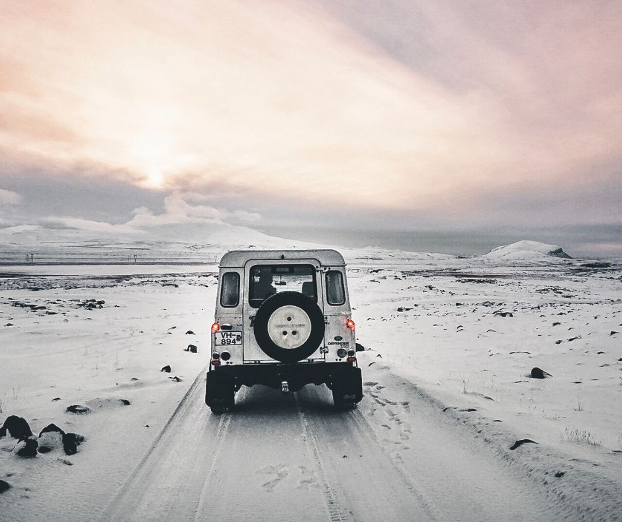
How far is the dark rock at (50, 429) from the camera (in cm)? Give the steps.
Endpoints: (39, 434), (65, 433)
Actual size ≈ 38.5 cm
Size in pixels = √((65 − 39)² + (434 − 433)²) = 26 px
Focal length ≈ 390 px
Depth = focal length × actual size ÷ size in pixels = 390 × 38.5 ÷ 26 = 577.5 cm
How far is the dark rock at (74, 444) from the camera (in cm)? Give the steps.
Endpoints: (69, 432), (69, 455)
Actual size ≈ 31.9 cm
Size in pixels = 455 − 432 = 23 px
Depth = focal length × actual size ÷ size in pixels = 390 × 31.9 ÷ 23 = 540.9 cm
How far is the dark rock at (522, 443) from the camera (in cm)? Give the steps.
Endpoints: (509, 448), (534, 440)
Actual size ≈ 35.9 cm
Size in pixels = √((534 − 509)² + (448 − 440)²) = 26 px
Depth = focal length × actual size ÷ size in pixels = 390 × 35.9 ÷ 26 = 538.5 cm
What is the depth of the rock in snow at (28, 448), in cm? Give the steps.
Endpoints: (15, 452), (38, 452)
Actual size ≈ 28.9 cm
Size in pixels = 38 − 15 = 23 px
Depth = focal length × actual size ÷ size in pixels = 390 × 28.9 ÷ 23 = 490.0 cm
